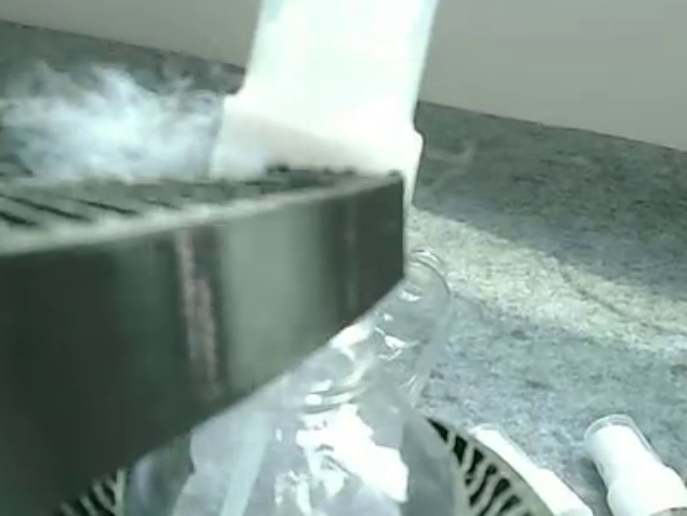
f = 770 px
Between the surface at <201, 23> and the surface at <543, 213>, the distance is 27cm.
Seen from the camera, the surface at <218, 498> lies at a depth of 9cm.
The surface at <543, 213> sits 38cm from the camera.
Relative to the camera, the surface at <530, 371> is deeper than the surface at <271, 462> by 20cm.
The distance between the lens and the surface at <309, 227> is 7cm.
